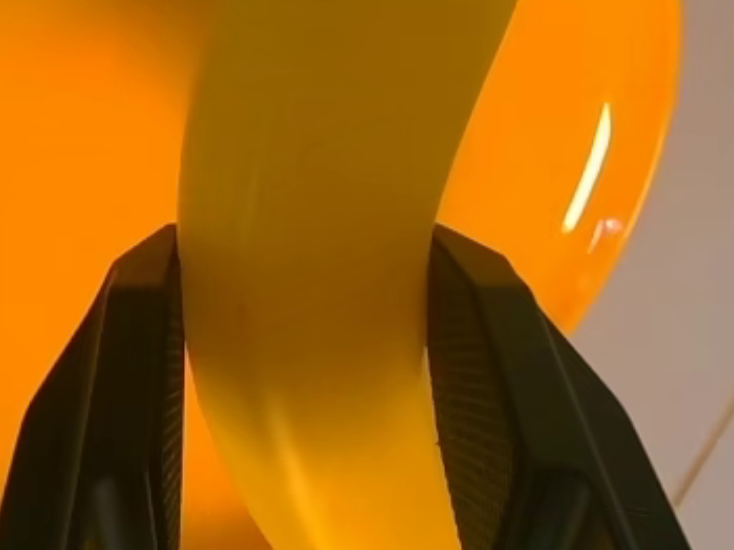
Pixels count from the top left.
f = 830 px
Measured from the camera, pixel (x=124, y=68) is 5.6 inches away.
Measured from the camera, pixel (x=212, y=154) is 4.2 inches away.
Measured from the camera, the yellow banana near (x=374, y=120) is 4.1 inches away.
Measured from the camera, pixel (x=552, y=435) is 3.5 inches away.
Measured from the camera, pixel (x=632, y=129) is 8.4 inches away.
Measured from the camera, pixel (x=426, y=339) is 4.8 inches away.
